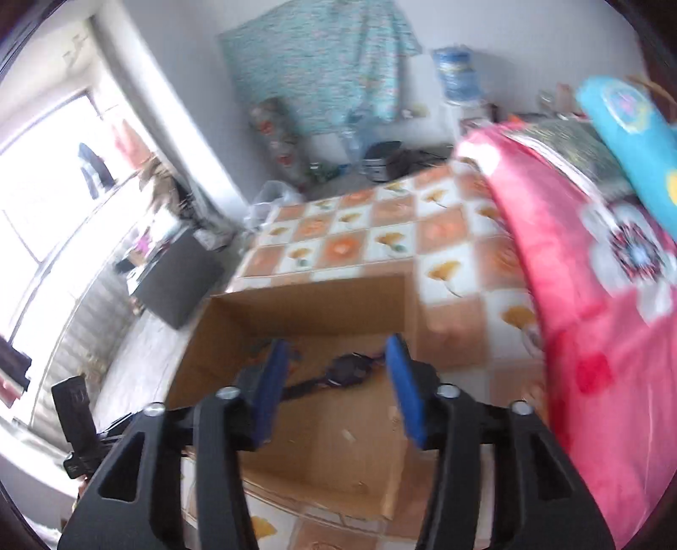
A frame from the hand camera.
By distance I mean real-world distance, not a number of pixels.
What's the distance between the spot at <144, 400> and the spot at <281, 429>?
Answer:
about 1463 mm
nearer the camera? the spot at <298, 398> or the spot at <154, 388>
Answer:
the spot at <298, 398>
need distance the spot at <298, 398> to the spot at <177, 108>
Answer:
about 1743 mm
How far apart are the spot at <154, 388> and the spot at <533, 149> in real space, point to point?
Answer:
about 1917 mm
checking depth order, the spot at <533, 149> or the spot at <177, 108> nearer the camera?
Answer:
the spot at <533, 149>
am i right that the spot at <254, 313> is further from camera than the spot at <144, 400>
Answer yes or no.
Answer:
no
